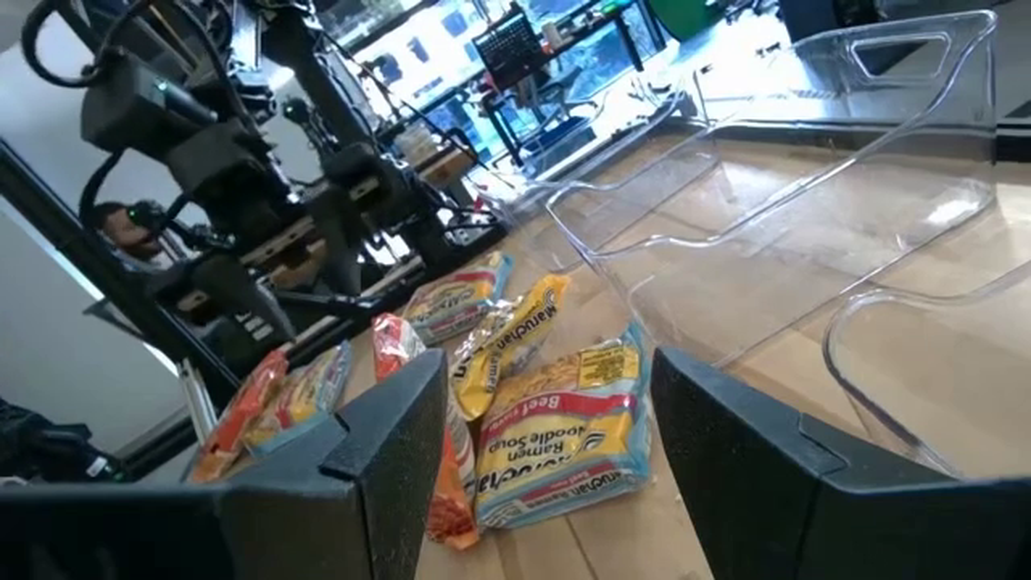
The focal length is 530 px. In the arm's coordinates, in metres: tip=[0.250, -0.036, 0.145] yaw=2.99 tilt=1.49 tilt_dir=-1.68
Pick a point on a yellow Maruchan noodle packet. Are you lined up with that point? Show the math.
Yellow Maruchan noodle packet: at (503, 343)
Spot straight below the gripper: below the image
Offset right in the image ≈ -0.081 m
Offset up in the image ≈ 0.226 m
Image right, in the arm's axes = (cos(yaw), sin(yaw)) = (cos(2.99), sin(2.99)) = (-0.989, 0.151)
Image up, in the arm's axes = (-sin(yaw), cos(yaw)) = (-0.151, -0.989)
Move = offset right × image right + offset up × image up = -0.081 × (-0.989, 0.151) + 0.226 × (-0.151, -0.989) = (0.046, -0.236) m
Target = tip + move = (0.250, -0.036) + (0.046, -0.236) = (0.296, -0.272) m
Distance to move = √(0.046² + (-0.236)²) = 0.240 m
Lined up (within 0.02 m)? 0.240 ≥ 0.02, so no
